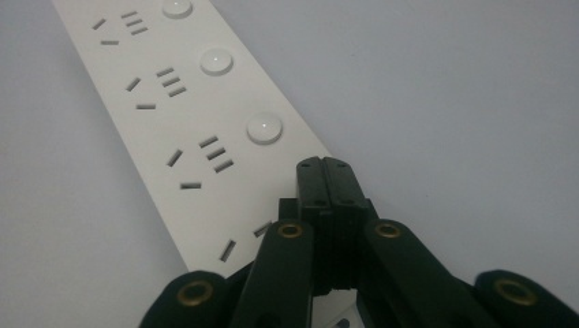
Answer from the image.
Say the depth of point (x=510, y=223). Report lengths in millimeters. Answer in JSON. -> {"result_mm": 146}
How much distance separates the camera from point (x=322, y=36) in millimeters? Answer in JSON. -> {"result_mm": 191}
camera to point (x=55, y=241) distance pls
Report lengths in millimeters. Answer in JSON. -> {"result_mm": 127}
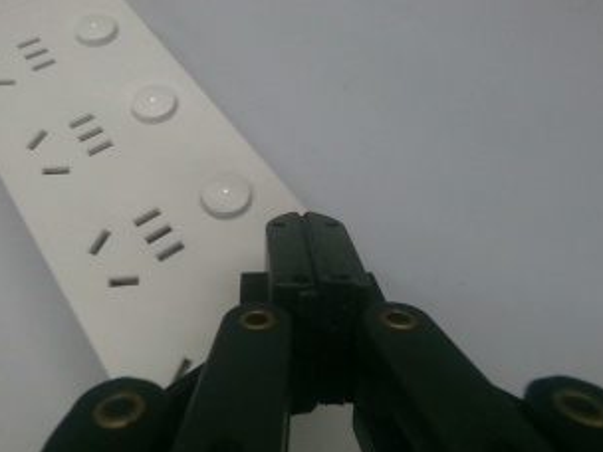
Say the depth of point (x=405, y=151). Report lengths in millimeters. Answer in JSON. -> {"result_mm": 182}
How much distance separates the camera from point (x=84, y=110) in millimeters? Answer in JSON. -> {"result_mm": 129}
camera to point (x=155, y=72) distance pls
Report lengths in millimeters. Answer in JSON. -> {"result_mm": 141}
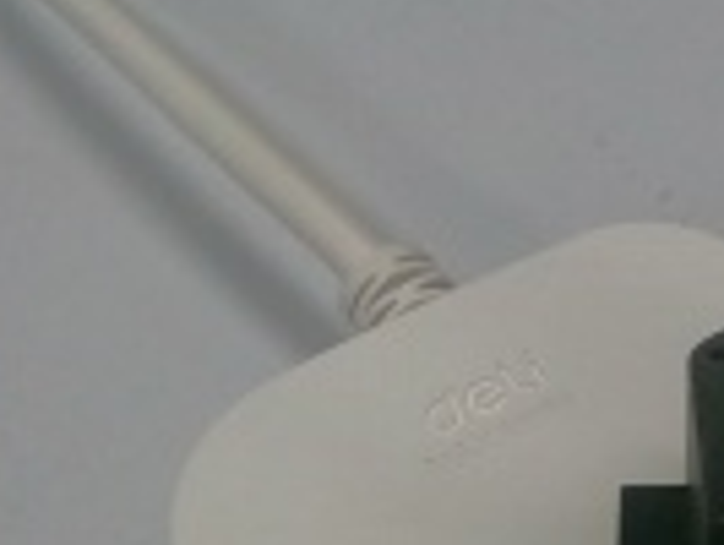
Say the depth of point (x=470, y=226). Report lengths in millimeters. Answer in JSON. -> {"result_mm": 177}
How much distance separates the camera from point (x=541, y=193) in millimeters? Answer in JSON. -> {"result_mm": 179}
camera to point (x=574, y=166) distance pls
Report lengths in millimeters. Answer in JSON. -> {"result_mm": 181}
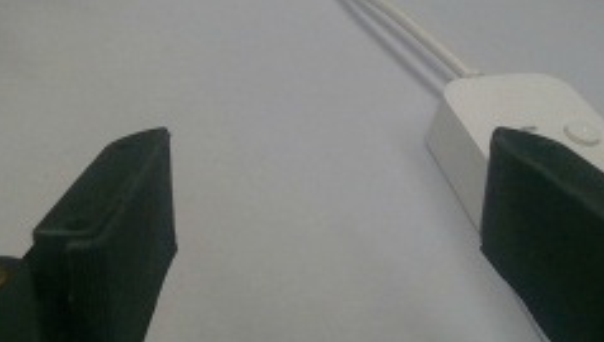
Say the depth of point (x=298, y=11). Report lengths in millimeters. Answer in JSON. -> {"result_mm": 355}
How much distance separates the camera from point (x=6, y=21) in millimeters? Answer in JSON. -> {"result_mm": 314}
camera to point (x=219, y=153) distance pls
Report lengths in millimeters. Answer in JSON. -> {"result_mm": 254}
